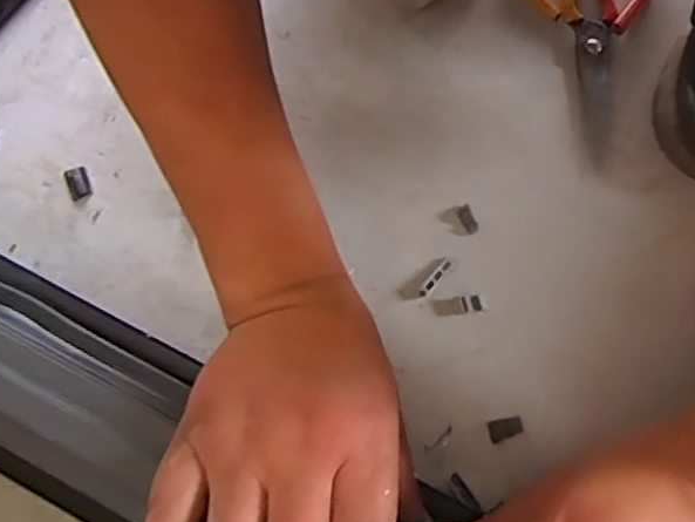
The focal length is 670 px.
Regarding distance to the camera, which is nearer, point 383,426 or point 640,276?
point 383,426

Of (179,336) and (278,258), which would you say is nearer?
(278,258)

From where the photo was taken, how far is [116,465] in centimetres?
35.9

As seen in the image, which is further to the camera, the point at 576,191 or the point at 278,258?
the point at 576,191

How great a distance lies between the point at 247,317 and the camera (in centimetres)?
30.0

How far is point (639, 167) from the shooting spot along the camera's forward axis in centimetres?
38.5

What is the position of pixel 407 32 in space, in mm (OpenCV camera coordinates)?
(39, -150, 424)

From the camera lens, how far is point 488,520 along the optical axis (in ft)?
0.99

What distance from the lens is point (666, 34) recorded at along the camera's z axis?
0.40m

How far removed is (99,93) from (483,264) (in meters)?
0.26

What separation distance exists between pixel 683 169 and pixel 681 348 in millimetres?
105

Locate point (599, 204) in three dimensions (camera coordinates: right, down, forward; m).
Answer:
(0.151, -0.033, 0.382)

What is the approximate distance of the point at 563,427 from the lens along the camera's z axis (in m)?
0.34

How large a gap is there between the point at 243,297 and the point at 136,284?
11.4 centimetres

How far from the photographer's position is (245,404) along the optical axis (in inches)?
10.58

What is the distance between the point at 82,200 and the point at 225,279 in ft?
0.49

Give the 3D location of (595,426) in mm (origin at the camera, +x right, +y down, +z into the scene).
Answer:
(129, 85, 342)

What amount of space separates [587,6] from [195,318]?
0.31 metres

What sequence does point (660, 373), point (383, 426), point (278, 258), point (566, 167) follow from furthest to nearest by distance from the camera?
point (566, 167) > point (660, 373) > point (278, 258) > point (383, 426)

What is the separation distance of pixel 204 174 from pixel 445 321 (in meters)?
0.15

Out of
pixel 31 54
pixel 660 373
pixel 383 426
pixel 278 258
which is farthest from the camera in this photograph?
pixel 31 54

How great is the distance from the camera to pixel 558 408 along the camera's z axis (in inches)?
13.65

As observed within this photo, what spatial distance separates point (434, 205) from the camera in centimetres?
38.7
